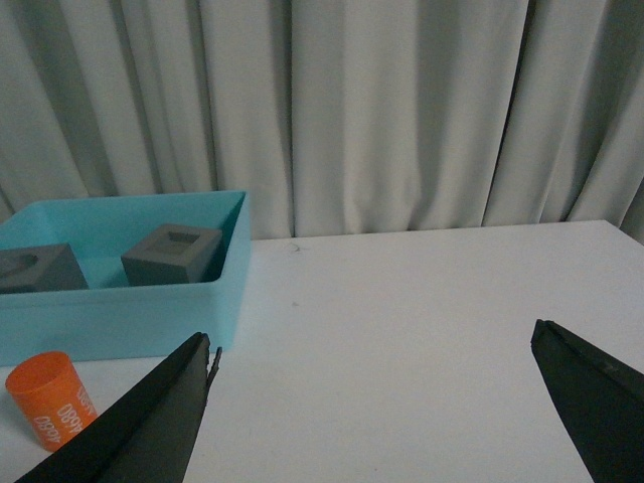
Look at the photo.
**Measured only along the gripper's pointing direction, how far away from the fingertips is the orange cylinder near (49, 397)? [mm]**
Roughly 147mm ahead of the tips.

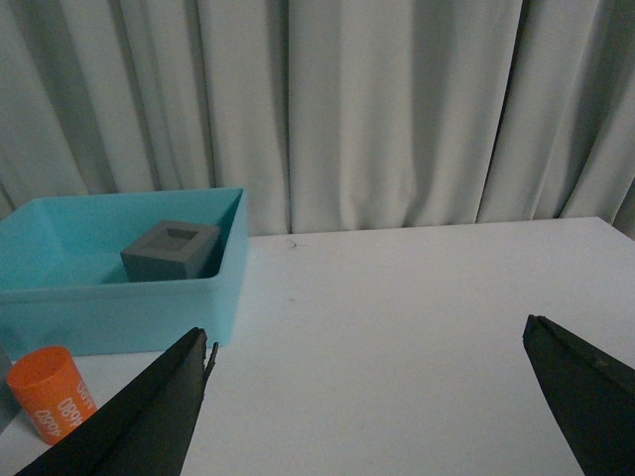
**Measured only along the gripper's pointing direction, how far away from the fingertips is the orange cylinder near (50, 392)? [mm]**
Roughly 147mm ahead of the tips.

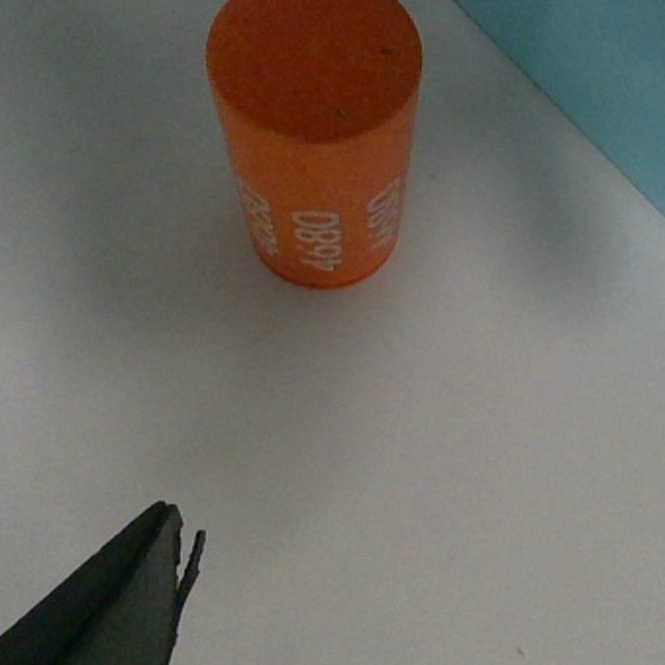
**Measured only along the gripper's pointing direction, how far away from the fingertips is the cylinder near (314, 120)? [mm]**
Roughly 89mm ahead of the tips.

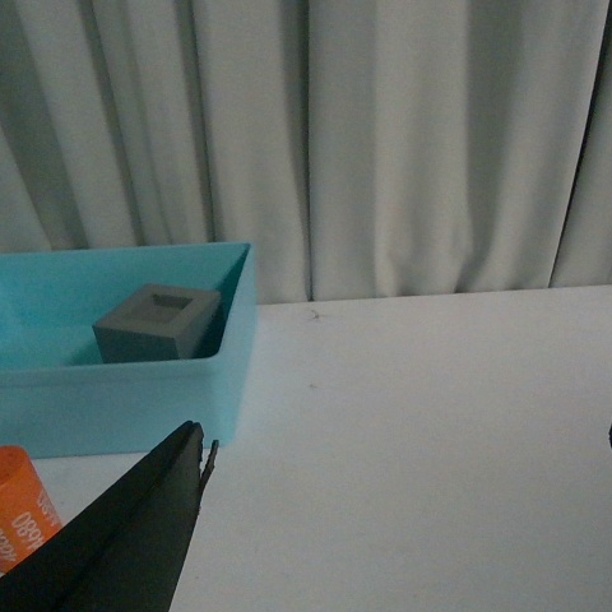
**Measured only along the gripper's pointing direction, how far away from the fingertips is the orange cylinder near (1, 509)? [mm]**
Roughly 146mm ahead of the tips.

